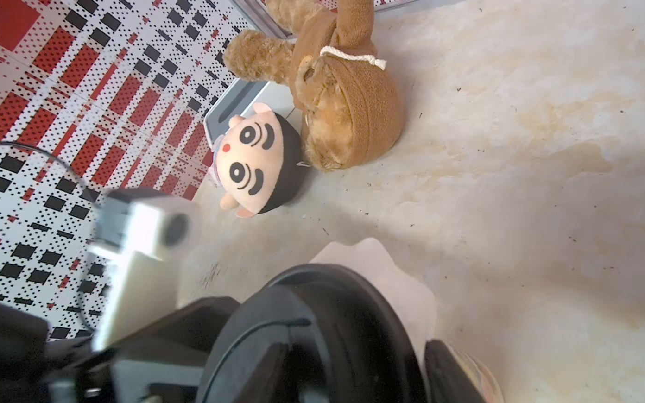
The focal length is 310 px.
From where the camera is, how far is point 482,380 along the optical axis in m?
0.207

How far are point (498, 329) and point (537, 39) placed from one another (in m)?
0.266

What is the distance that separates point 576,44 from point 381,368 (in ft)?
1.101

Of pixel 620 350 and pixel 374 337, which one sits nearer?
pixel 374 337

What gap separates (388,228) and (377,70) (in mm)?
156

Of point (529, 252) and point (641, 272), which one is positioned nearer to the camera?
point (641, 272)

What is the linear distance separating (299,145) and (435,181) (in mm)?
187

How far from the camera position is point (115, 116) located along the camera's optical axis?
59.2cm

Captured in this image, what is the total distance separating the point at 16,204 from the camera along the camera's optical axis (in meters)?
0.539

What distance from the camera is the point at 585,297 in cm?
19.3

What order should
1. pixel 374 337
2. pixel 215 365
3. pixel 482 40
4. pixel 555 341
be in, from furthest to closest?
pixel 482 40, pixel 555 341, pixel 215 365, pixel 374 337

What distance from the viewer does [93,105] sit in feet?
1.865

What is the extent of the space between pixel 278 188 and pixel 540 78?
0.306 metres

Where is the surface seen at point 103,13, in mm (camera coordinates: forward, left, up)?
(550, 360, 292)

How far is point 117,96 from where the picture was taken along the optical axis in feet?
1.929

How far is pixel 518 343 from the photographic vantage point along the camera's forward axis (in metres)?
0.207

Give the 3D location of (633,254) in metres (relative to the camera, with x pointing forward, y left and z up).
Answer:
(0.184, -0.204, -0.032)

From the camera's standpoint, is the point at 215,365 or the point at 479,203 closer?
the point at 215,365

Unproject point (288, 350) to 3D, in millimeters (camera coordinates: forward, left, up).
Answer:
(94, 9, -41)

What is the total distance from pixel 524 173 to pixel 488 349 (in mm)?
137

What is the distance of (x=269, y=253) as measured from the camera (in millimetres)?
418

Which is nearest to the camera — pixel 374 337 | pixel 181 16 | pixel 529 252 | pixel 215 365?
pixel 374 337

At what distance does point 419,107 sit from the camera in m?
0.352
